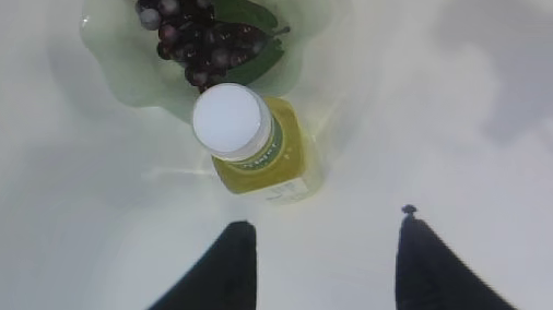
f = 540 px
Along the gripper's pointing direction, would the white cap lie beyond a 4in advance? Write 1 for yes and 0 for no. 1
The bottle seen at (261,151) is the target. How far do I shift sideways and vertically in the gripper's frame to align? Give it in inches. Left: 1.3in and down: 2.1in
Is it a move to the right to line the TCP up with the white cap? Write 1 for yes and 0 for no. 0
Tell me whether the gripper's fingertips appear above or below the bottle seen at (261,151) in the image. Below
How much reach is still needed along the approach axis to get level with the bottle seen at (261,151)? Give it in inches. 6.8in
